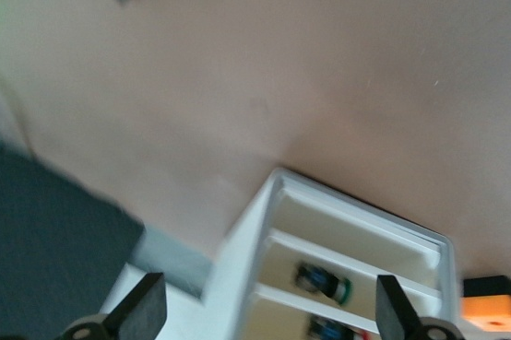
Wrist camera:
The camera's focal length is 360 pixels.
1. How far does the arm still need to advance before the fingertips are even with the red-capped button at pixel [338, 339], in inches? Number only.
10.3
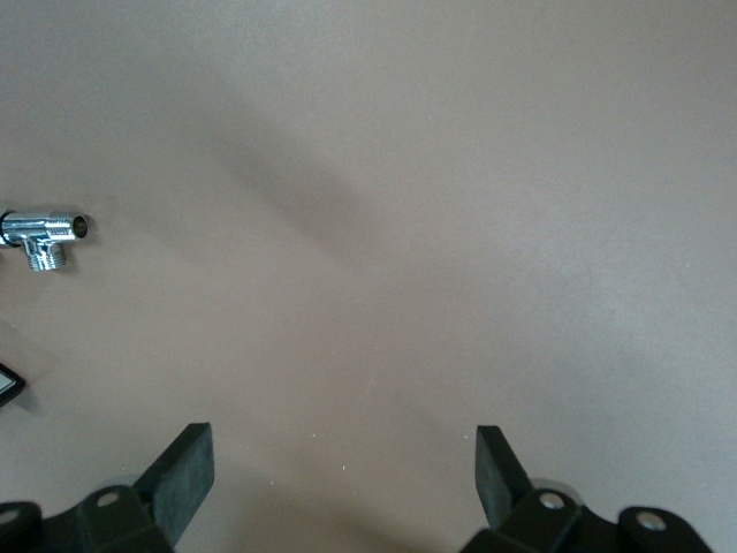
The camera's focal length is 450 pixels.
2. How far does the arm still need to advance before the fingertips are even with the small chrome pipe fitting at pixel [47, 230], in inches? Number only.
4.8
